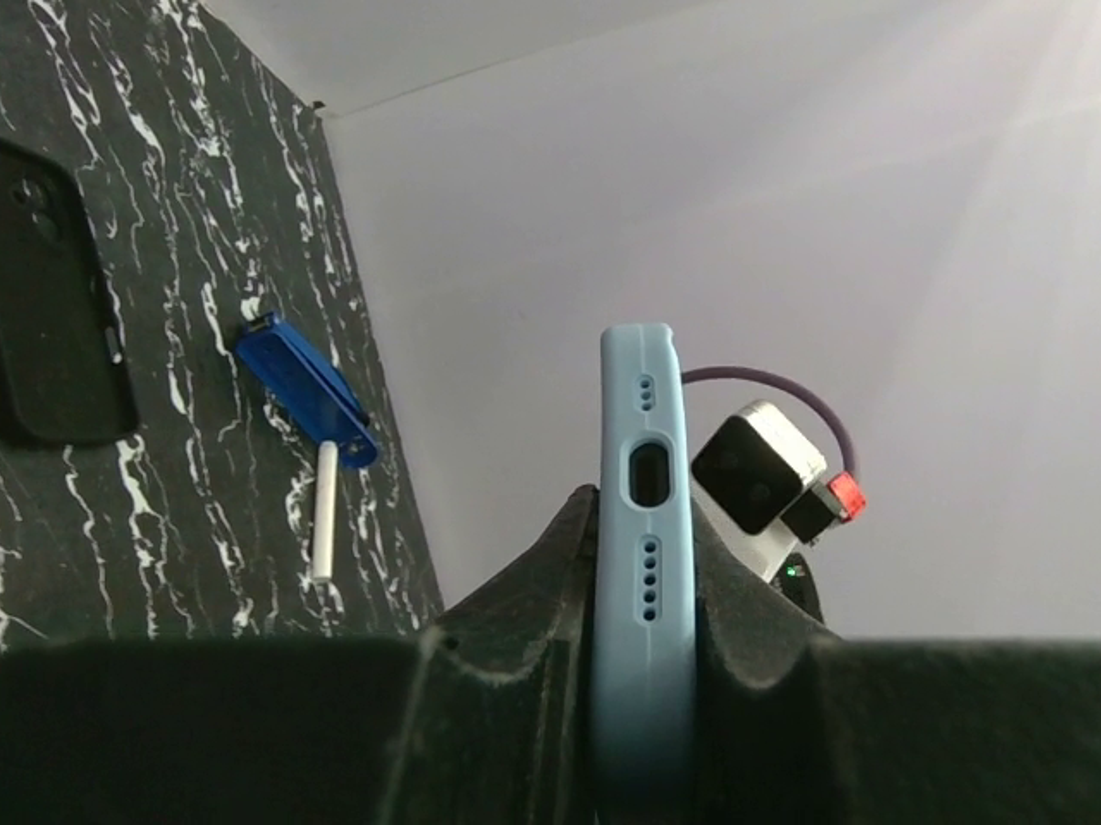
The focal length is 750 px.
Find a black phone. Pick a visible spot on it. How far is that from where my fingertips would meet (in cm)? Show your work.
Where the fingertips would meet: at (637, 508), depth ≈ 14.9 cm
Black phone: at (42, 322), depth ≈ 35.2 cm
Ahead = object depth - fingertip depth = 35.2 - 14.9 = 20.3 cm
Right of the fingertips ≈ -28.9 cm
Down from the fingertips ≈ -6.4 cm
Total distance = √(ahead² + right² + down²) = √(20.3² + (-28.9)² + (-6.4)²) = 35.9 cm
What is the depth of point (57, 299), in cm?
36.6
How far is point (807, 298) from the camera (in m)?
0.816
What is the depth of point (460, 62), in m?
0.847
